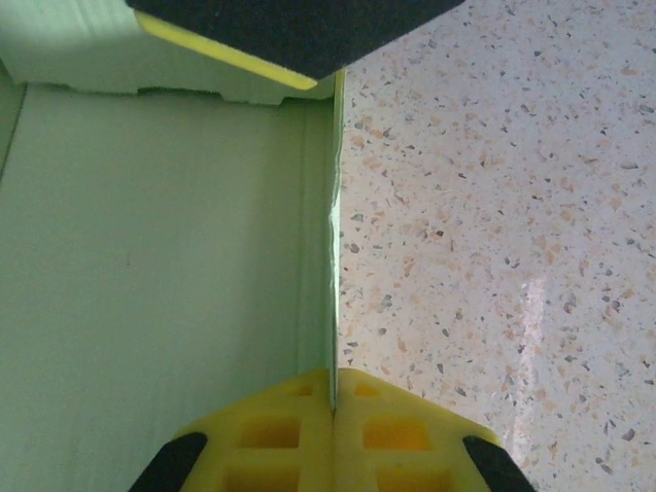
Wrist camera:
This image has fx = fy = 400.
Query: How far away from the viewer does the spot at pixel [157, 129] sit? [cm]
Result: Roughly 12.6 cm.
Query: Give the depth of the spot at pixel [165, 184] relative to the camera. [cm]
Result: Roughly 12.1 cm.
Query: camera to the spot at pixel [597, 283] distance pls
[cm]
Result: Roughly 12.3 cm.
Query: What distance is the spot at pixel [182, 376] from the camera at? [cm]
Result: Roughly 10.6 cm.
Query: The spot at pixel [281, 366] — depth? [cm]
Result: Roughly 10.8 cm.
